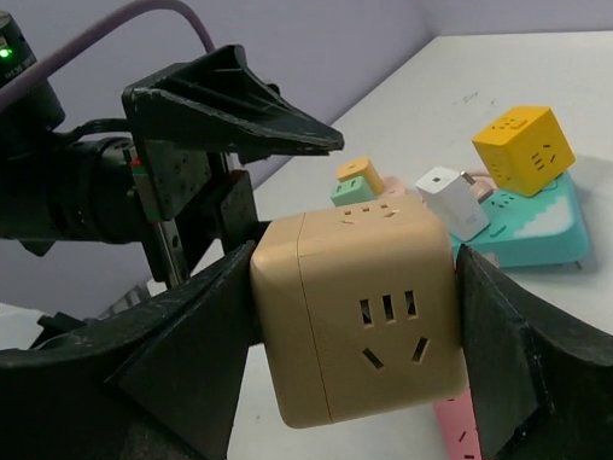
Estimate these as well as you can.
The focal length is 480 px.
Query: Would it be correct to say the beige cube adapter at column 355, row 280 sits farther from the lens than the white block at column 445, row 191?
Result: no
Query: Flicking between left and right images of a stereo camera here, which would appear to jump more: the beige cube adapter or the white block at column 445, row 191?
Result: the beige cube adapter
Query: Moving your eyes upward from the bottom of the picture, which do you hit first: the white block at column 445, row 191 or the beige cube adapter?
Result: the beige cube adapter
